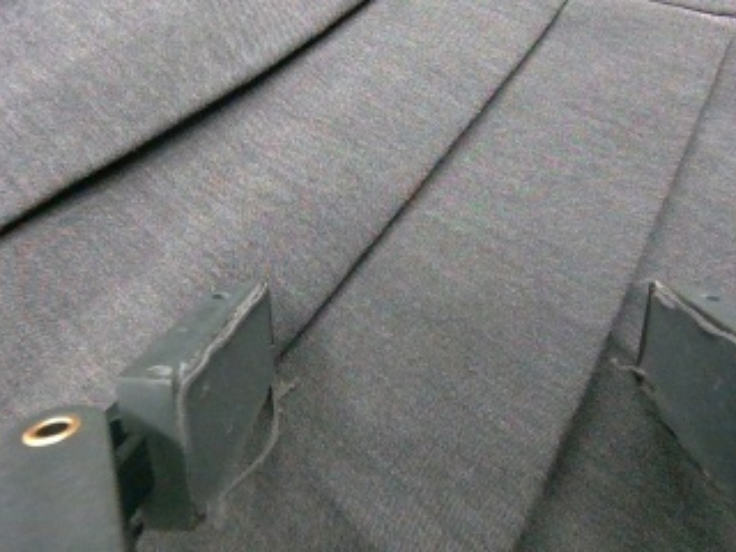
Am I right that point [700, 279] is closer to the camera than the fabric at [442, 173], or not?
yes

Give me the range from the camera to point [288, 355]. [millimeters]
About 100 mm from the camera.

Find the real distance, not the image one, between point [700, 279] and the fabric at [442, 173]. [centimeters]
7.1 cm

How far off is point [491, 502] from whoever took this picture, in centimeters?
I'd estimate 9.7 cm.

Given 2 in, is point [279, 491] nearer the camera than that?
no

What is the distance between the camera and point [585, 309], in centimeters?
Approximately 11.3 cm.

